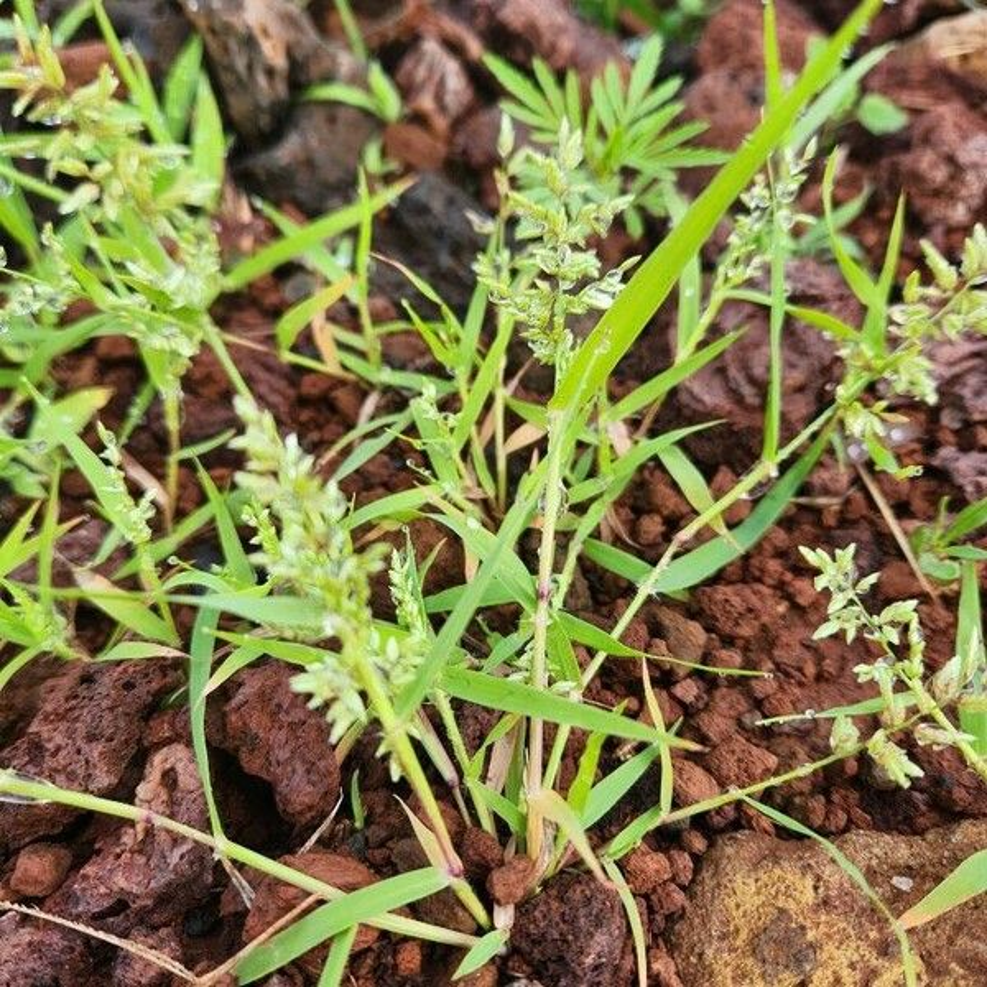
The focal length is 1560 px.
### Would the green grass blade @ column 545, row 704 be more than 5 inches from the camera in this shot? (Y/N)
Y

### From the camera's point of view, is the dark porous rock @ column 147, row 857 more than 20 inches away? (Y/N)
N

### Quick one: depth of point column 359, row 377, in inches?
12.0

### Say how far the dark porous rock @ column 147, row 857 is from the green grass blade @ column 545, row 704. Measure in inches.
2.6

### Could you tell me how far apart point column 359, row 377 and point column 642, row 765 really are, in inches?
4.1

### How far is point column 642, row 765 from me, looking through this camera, in inches?
9.4

